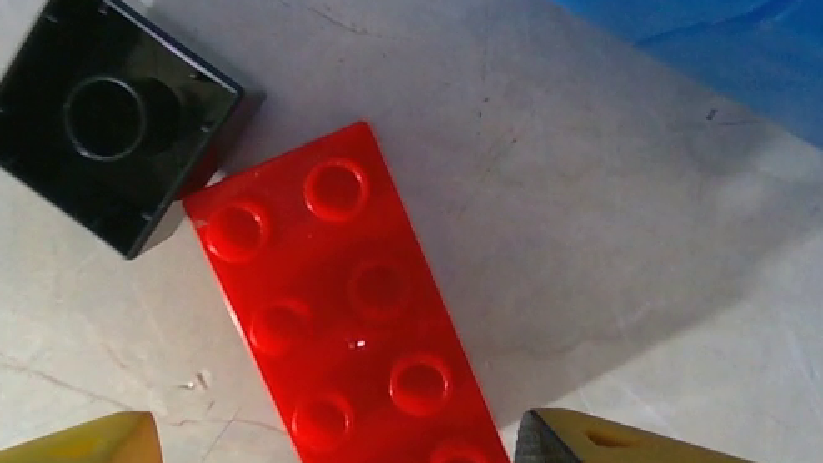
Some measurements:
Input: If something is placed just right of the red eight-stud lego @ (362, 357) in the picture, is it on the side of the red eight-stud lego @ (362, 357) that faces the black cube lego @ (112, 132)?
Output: No
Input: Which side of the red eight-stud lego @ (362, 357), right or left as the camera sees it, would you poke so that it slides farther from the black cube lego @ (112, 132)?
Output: Left
